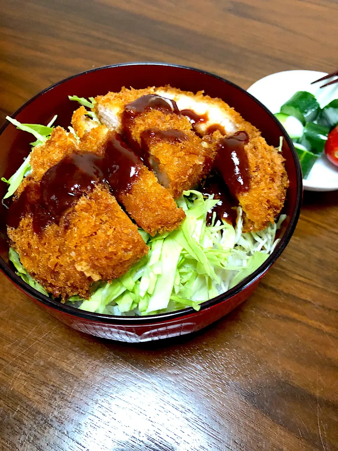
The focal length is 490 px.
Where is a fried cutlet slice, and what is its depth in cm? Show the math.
Position in the image: (256, 152)
Edge pixels: (169, 86), (280, 209)
Size in pixels = sqrt((280 - 169)^2 + (209 - 86)^2) = 166 px
Physical size: about 8.3 cm
Distance = focal length * physical size / size in pixels = 490 * 8.3 / 166 = 24.5 cm
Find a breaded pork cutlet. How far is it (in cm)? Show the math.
Position in the image: (80, 235)
Edge pixels: (44, 144), (88, 295)
Size in pixels = sqrt((88 - 44)^2 + (295 - 144)^2) = 157 px
Physical size: about 7.0 cm
Distance = focal length * physical size / size in pixels = 490 * 7.0 / 157 = 21.8 cm
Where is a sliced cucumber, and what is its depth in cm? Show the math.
Position in the image: (302, 107)
Edge pixels: (282, 105), (320, 109)
Size in pixels = sqrt((320 - 282)^2 + (109 - 105)^2) = 38 px
Physical size: about 2.4 cm
Distance = focal length * physical size / size in pixels = 490 * 2.4 / 38 = 30.9 cm
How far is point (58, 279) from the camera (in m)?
0.22
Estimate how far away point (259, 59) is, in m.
0.36
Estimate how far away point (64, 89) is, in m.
0.27
